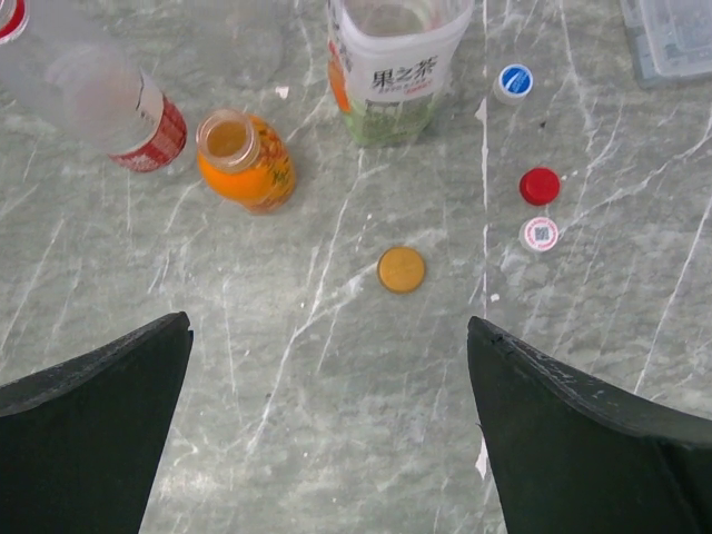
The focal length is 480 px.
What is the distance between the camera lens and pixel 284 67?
43.1 centimetres

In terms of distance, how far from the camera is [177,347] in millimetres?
138

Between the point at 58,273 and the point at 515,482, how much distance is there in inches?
17.00

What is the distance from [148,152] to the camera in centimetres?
34.4

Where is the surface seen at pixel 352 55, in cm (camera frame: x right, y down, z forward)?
(-0.2, -12.0, 27.3)

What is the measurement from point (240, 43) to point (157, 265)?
21.2 centimetres

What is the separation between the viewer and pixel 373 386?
409mm

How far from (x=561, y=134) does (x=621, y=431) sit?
1.351 ft

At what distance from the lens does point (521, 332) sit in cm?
41.2

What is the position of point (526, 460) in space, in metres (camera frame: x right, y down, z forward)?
(0.036, 0.040, 0.100)

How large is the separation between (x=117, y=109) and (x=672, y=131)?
44.7 centimetres

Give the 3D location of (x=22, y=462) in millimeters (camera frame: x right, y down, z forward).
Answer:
(-51, 30, 72)

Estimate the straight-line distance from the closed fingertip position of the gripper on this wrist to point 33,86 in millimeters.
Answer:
216

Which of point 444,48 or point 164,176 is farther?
point 164,176

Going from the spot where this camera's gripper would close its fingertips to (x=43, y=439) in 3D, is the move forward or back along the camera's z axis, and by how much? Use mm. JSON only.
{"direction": "back", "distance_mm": 72}

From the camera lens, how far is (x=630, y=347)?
1.350 ft

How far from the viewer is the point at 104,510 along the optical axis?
0.097 meters

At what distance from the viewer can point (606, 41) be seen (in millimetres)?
433

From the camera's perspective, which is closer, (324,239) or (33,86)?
(33,86)

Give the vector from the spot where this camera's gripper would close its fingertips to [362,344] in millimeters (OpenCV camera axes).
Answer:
(14, 48, 262)

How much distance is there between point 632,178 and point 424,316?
0.220m

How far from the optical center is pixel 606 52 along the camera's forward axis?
17.01 inches

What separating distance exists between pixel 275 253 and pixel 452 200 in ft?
0.527

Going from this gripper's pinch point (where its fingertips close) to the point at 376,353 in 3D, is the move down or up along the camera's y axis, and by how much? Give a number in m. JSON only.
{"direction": "down", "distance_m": 0.055}
